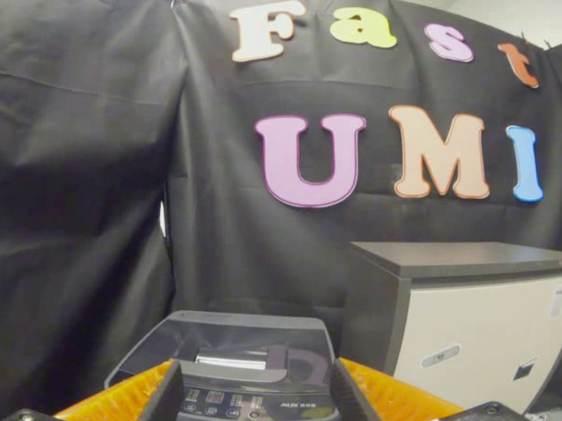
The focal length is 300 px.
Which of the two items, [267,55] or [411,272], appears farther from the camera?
[267,55]

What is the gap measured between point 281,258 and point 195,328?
31.7 cm

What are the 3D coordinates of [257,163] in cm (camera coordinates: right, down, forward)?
(-6.2, -14.9, 81.8)

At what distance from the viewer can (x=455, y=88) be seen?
766 millimetres

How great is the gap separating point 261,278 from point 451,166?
647mm

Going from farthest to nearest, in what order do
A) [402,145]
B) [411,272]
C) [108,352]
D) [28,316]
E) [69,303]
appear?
1. [402,145]
2. [108,352]
3. [69,303]
4. [28,316]
5. [411,272]

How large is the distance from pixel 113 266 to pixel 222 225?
1.065ft

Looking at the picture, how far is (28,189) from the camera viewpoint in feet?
1.191

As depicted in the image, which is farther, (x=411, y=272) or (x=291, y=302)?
(x=291, y=302)

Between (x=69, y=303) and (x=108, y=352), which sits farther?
(x=108, y=352)

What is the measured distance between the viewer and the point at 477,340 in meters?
0.273

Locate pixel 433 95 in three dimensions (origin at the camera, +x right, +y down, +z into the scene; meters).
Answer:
(0.456, -0.404, 0.765)

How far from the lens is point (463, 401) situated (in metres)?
0.274

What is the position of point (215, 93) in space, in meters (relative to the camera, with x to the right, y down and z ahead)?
(-0.184, -0.395, 0.813)

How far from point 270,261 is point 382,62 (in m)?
0.757

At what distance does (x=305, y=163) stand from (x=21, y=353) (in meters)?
0.807

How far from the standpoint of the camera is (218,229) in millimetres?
808

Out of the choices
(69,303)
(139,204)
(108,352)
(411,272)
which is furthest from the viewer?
(139,204)

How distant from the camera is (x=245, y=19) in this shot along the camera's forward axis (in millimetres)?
808

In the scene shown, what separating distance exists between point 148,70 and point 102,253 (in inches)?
21.33

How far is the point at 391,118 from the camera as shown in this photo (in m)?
0.765

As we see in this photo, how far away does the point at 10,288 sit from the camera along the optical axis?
1.033ft

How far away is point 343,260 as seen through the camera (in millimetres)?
794
